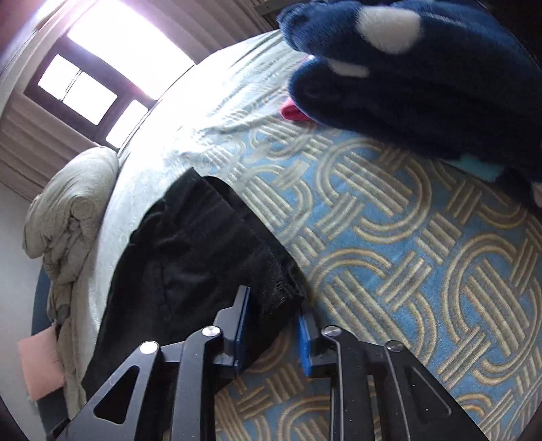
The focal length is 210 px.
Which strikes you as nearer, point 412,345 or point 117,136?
point 412,345

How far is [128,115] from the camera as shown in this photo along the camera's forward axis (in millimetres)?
1697

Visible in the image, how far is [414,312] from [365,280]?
37 mm

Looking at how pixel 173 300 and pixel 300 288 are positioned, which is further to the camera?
pixel 173 300

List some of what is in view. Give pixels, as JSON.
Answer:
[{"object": "navy plush garment", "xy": [407, 75]}]

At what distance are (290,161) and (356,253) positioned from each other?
0.351ft

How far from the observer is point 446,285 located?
0.085 m

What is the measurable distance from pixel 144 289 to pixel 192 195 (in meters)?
0.135

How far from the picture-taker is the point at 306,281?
13.6 centimetres

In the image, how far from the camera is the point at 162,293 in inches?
7.68

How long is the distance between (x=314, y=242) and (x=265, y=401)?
12.2 cm

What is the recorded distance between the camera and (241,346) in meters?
0.076

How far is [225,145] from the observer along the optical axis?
0.262 metres

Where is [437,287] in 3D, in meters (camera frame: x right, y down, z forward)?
(0.094, 0.029, 0.089)

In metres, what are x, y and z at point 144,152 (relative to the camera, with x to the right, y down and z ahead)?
(-0.446, -0.295, 0.589)

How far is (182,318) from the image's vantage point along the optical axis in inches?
6.81

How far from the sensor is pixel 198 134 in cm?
34.0
